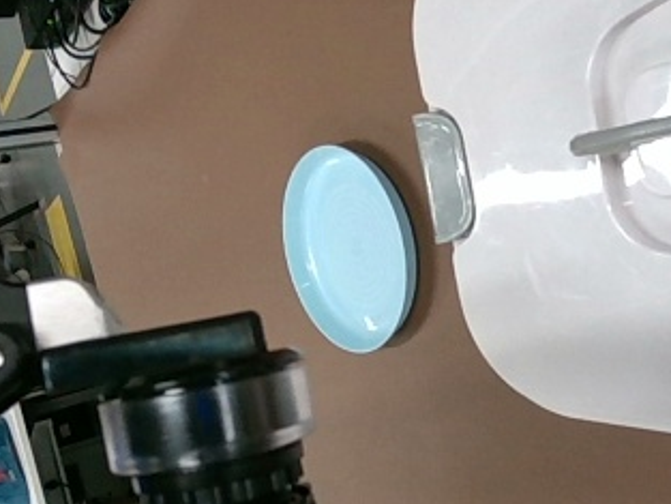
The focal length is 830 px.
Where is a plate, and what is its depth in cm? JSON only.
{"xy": [346, 226], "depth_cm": 72.4}
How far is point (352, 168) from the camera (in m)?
0.692
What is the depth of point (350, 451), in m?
0.806
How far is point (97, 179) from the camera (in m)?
1.230
